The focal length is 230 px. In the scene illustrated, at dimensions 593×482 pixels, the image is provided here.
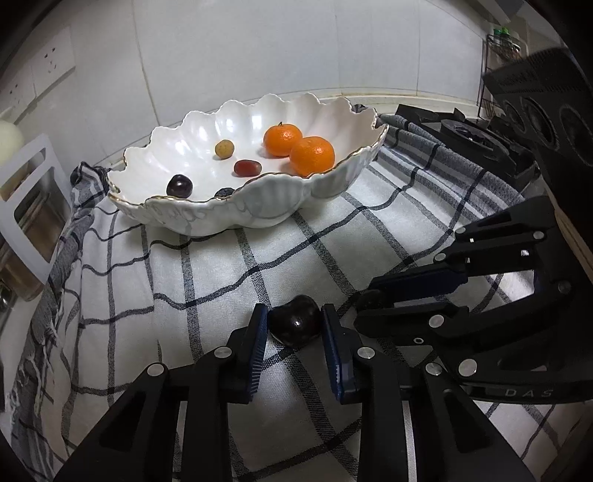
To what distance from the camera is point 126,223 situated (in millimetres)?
221

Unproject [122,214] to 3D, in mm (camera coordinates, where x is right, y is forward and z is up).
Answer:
(-226, 236, 49)

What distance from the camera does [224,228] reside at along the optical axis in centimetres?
15.7

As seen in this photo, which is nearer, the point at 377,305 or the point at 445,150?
the point at 377,305

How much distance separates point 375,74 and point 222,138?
0.362 meters

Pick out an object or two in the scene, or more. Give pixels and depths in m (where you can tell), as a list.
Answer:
- white scalloped bowl (241,211): 0.129 m
- loose dark cherry (295,325): 0.109 m
- black gas hob (463,134)

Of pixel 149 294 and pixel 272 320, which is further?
pixel 149 294

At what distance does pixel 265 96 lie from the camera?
0.291 metres

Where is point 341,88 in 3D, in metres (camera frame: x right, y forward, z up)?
(0.094, 0.361, 0.326)

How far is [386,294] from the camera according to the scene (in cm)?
12.5

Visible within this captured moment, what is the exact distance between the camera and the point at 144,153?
21.5 cm

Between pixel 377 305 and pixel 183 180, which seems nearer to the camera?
pixel 377 305

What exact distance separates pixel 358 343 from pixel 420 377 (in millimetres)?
31

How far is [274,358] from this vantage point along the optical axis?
0.119 m

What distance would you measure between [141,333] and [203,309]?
0.055 metres

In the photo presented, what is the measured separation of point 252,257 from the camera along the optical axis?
0.547 ft

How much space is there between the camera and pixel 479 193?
17.5 centimetres

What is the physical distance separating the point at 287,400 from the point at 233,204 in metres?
0.110
